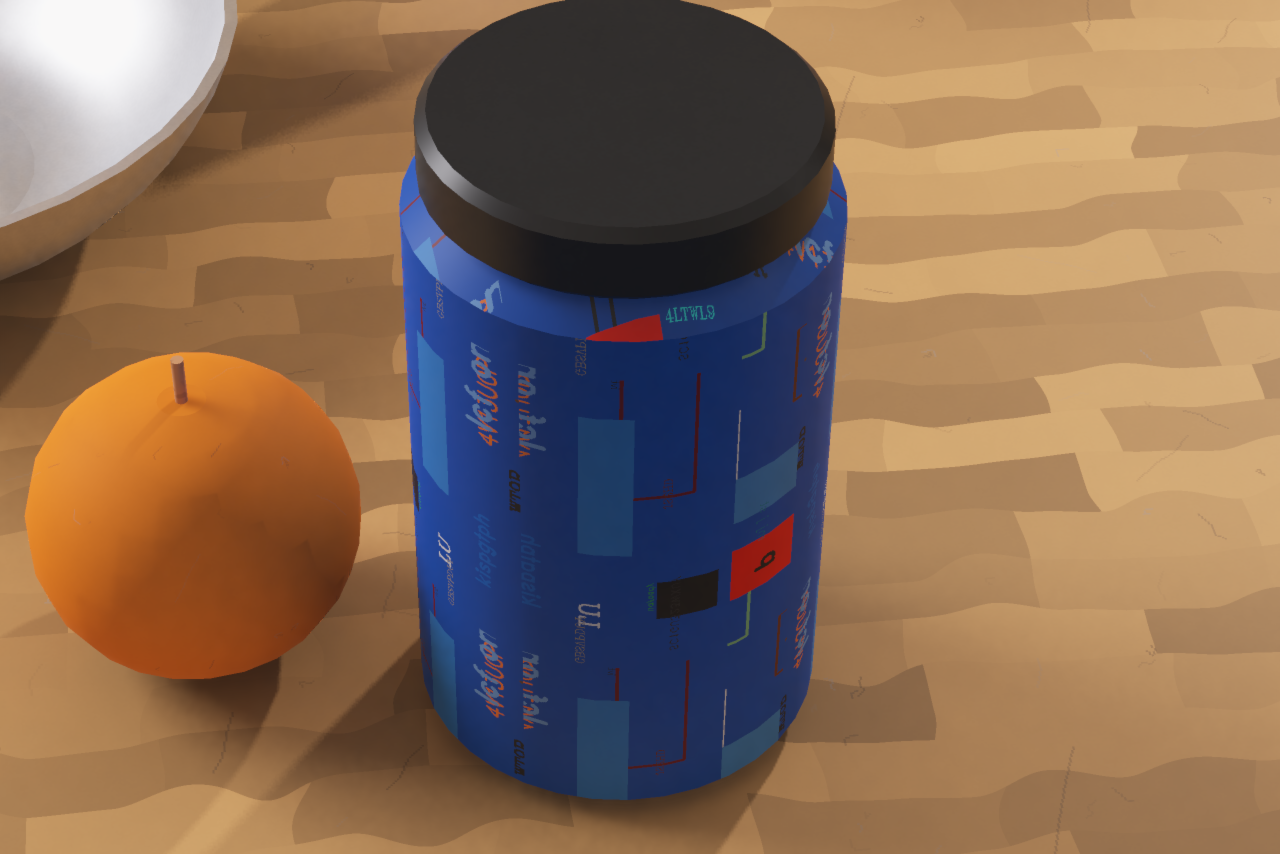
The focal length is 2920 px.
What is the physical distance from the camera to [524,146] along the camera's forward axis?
1.617 feet

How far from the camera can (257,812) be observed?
0.566m

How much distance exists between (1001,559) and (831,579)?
0.037m

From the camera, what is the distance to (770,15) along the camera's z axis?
777mm

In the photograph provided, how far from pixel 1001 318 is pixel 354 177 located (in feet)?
0.535

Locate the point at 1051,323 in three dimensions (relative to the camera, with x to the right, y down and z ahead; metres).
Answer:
(0.096, -0.024, 0.682)

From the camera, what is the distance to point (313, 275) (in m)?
0.691

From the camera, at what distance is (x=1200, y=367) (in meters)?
0.670

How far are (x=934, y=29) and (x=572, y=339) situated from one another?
1.027 ft

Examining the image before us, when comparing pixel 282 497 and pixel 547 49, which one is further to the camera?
pixel 282 497

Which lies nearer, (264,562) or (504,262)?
(504,262)

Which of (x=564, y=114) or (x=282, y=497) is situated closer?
(x=564, y=114)

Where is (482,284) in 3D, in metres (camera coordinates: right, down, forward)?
(-0.027, -0.024, 0.492)

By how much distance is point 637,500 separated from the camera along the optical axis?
0.510 m

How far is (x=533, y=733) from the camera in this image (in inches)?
21.81

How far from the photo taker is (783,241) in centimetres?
49.1

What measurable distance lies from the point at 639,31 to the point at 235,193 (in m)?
0.219
